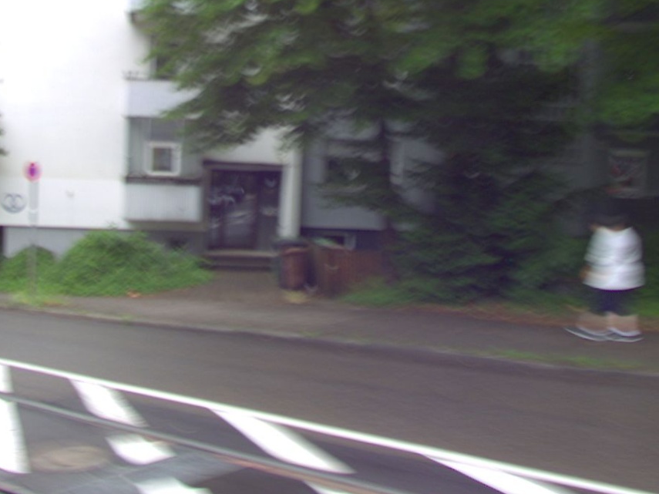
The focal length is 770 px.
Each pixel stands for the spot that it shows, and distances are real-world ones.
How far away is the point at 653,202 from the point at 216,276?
11537mm

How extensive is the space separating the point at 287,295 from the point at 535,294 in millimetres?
5010

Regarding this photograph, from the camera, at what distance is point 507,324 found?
439 inches

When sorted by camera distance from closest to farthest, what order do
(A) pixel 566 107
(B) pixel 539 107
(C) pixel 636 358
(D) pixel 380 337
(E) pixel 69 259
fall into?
(C) pixel 636 358
(D) pixel 380 337
(A) pixel 566 107
(B) pixel 539 107
(E) pixel 69 259

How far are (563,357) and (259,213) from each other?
1453 centimetres

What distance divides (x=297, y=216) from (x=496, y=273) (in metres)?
8.69

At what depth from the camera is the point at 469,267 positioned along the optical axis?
13.3 metres

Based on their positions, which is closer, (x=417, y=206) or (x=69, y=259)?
(x=417, y=206)

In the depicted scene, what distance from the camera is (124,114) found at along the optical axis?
70.7ft

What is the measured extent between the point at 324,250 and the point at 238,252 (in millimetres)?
5365

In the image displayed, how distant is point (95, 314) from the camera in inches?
539

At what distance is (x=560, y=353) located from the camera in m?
8.98

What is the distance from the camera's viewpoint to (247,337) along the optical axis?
36.0 ft

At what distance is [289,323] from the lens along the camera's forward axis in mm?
11642

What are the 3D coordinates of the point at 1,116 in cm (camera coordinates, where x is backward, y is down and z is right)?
(-2100, -360, -930)

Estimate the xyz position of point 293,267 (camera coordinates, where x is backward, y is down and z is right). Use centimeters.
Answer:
(-1696, 44, -82)

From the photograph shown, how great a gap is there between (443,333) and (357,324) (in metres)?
1.55

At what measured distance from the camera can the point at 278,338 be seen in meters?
10.9

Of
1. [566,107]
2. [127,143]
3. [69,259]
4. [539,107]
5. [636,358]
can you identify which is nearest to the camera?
[636,358]

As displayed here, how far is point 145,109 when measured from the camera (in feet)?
66.8

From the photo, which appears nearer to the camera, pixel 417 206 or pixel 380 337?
pixel 380 337

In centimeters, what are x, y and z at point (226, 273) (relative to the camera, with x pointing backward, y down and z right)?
(-1977, 69, -269)

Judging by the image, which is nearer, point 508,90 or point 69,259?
point 508,90
